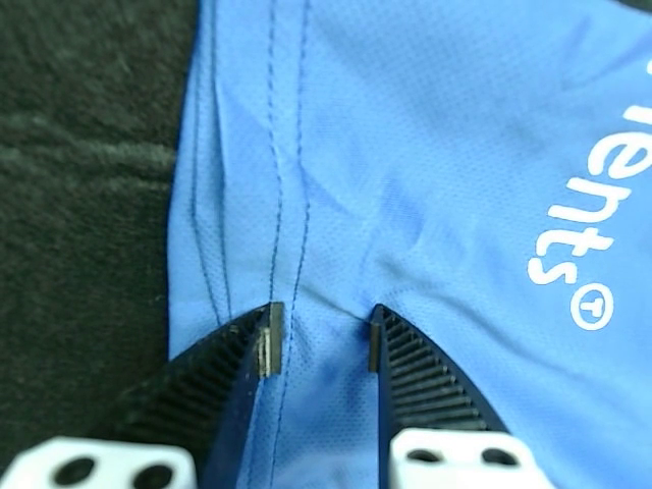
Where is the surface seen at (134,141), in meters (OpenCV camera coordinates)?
(-0.046, -0.024, 0.119)

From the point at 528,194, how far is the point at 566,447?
95 millimetres

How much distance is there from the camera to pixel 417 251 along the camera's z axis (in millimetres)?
132

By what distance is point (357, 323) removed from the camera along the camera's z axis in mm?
136

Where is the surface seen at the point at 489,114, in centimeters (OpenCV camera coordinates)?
(4.6, -3.2, 12.1)

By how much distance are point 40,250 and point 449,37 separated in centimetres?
11.9

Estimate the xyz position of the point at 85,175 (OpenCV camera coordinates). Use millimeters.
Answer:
(-59, -16, 120)

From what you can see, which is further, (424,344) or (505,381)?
(505,381)

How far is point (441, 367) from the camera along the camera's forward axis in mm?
100

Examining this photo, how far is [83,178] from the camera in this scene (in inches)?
4.75

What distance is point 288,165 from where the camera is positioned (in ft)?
0.388

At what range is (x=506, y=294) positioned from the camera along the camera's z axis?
14.3 cm

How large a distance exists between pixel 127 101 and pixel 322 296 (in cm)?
7.1

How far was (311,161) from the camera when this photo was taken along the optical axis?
119mm

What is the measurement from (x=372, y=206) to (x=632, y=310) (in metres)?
0.095

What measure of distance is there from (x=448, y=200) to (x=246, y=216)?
5.6 centimetres

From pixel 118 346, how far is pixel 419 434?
0.100 m

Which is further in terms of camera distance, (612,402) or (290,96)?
(612,402)

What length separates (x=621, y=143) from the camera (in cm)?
12.8

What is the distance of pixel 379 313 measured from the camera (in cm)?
12.7
